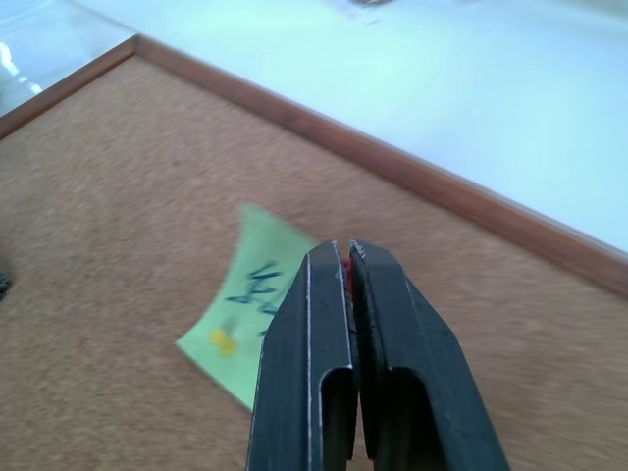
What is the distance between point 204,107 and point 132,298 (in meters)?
0.136

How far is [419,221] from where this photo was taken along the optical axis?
18.7cm

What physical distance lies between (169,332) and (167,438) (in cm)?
4.2

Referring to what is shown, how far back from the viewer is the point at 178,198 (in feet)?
0.690

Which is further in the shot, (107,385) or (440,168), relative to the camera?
(440,168)

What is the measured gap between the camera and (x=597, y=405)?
5.38 inches

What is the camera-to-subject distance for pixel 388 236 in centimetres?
18.4

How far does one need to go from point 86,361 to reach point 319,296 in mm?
139

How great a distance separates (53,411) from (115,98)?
0.205 m

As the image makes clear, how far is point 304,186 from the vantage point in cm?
20.7

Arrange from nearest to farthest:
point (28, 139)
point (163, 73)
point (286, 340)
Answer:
1. point (286, 340)
2. point (28, 139)
3. point (163, 73)

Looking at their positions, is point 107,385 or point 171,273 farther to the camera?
point 171,273

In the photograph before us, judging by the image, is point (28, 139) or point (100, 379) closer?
point (100, 379)

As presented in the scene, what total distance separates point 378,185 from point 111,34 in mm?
300

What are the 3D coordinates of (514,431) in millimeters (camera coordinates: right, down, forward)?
(73, 69, 135)

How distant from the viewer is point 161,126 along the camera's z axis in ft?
0.808

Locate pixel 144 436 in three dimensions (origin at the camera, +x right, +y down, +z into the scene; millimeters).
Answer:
(-62, 76, 145)

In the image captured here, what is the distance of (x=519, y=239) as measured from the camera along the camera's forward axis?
0.579 feet

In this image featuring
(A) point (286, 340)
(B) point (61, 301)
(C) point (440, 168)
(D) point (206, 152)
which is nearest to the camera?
(A) point (286, 340)

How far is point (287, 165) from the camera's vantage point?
0.710 ft

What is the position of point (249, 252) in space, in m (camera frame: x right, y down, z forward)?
(-0.028, 0.008, 0.186)

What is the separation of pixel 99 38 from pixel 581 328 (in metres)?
0.412

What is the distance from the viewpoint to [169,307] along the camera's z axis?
17.4 centimetres
